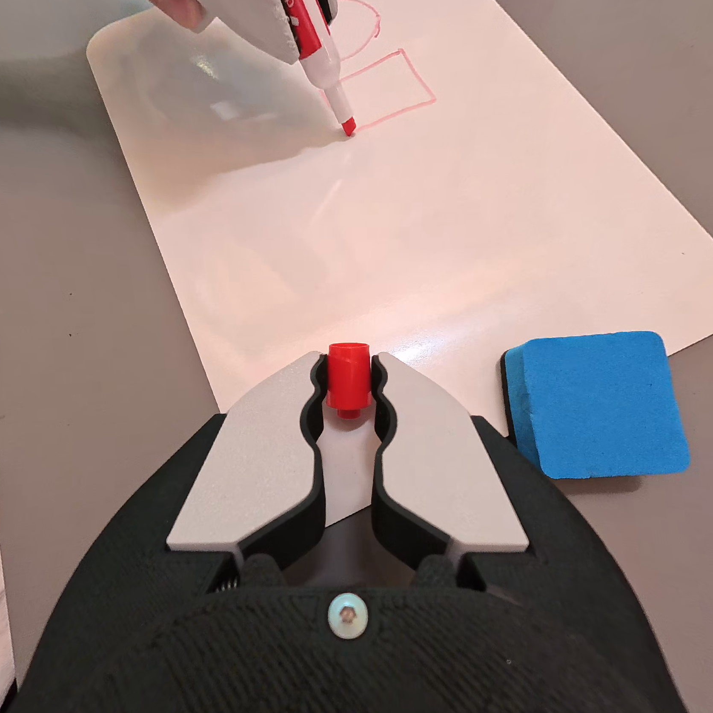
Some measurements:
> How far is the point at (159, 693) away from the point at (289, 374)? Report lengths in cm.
About 8.0 cm
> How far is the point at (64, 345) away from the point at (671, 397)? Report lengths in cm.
About 24.9 cm
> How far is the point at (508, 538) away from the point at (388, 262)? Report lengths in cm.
About 12.9 cm
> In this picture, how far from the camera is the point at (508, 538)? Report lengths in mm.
About 63 mm
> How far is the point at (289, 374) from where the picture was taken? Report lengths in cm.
About 11.1 cm
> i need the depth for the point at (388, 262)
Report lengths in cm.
About 16.5 cm
